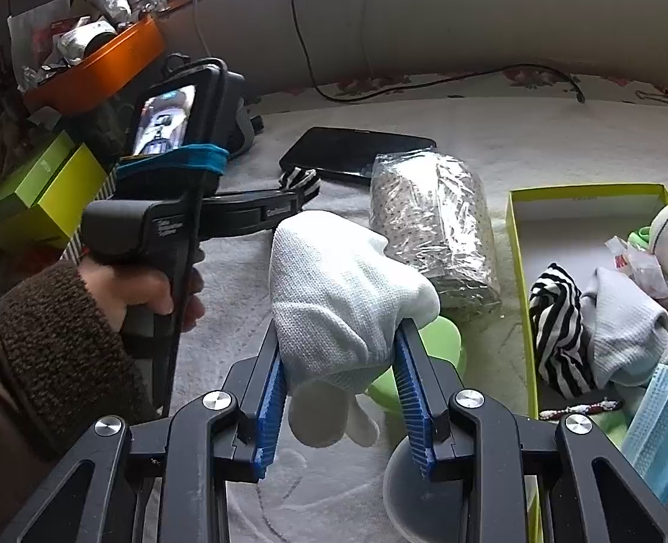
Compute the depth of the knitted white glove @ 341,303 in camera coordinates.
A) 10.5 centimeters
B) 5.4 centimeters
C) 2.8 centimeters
A)
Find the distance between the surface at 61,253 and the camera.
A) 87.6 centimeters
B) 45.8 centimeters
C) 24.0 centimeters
B)
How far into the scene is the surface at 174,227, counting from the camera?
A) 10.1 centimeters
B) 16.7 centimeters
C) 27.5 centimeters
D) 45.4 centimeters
B)
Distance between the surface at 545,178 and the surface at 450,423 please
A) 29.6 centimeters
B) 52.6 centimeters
A)
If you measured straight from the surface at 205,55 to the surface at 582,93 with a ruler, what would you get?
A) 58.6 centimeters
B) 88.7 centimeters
A)
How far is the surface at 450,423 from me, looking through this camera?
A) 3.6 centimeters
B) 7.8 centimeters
B)
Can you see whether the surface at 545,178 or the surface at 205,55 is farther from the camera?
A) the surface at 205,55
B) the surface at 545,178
A)
